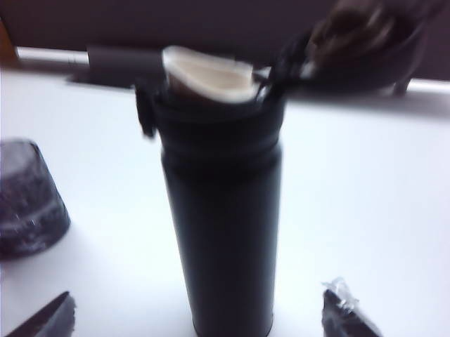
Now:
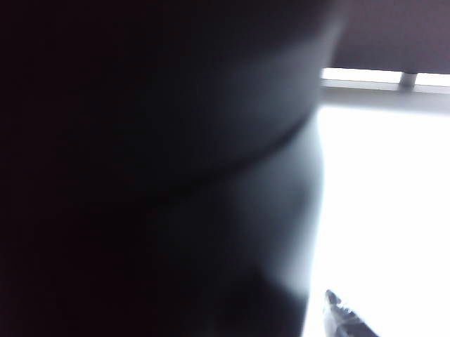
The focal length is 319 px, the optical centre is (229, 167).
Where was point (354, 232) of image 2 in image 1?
[335, 201]
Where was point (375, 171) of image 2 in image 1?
[358, 160]
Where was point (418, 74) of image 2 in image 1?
[411, 79]
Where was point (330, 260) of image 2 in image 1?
[316, 217]
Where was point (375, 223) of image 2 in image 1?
[351, 196]
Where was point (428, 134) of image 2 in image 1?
[407, 132]
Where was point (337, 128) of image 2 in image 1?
[335, 125]
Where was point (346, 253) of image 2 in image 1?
[327, 214]
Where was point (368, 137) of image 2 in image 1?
[359, 133]
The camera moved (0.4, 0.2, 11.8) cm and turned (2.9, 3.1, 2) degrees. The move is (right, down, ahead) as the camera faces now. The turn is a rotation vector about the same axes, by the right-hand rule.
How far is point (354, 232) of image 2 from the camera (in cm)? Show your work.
Same point in image 1: (335, 201)
Lens distortion: small
With the camera's turn undone = (335, 201) rotated by (-2.9, -3.1, -2) degrees = (318, 213)
Parallax in x = 318 - 354 = -36 px
Pixels from centre = 318 - 229 = 89 px
Depth = (focal length * move right - pixels from centre * move ahead) / parallax = (319 * 0.4 - 89 * 11.8) / (-36) = (127.6 - 1050.2) / (-36) = -922.6 / (-36) = 25.6 cm
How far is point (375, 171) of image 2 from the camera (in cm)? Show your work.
Same point in image 1: (358, 160)
Lens distortion: small
With the camera's turn undone = (358, 160) rotated by (-2.9, -3.1, -2) degrees = (338, 172)
Parallax in x = 338 - 375 = -37 px
Pixels from centre = 338 - 229 = 109 px
Depth = (focal length * move right - pixels from centre * move ahead) / parallax = (319 * 0.4 - 109 * 11.8) / (-37) = (127.6 - 1286.2) / (-37) = -1158.6 / (-37) = 31.3 cm
